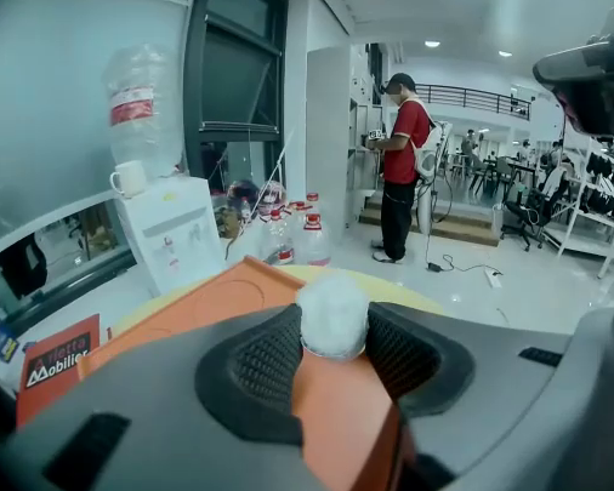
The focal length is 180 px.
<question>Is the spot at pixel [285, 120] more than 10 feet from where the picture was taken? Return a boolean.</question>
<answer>False</answer>
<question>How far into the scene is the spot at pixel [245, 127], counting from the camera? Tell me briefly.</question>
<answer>Approximately 4.1 feet.</answer>
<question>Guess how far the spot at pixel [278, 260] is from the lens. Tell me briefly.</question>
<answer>That's 4.3 feet.</answer>
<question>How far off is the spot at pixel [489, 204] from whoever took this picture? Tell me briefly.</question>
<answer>Somewhere near 6.8 feet.</answer>
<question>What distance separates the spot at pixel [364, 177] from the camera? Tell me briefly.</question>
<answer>The depth is 5.6 feet.</answer>
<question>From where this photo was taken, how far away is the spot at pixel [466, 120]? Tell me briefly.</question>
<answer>15.4 feet from the camera.</answer>
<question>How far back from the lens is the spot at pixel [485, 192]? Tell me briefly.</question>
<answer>Looks like 8.4 feet.</answer>
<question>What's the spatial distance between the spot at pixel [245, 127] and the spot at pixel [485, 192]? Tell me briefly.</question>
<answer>It's about 14.0 feet.</answer>
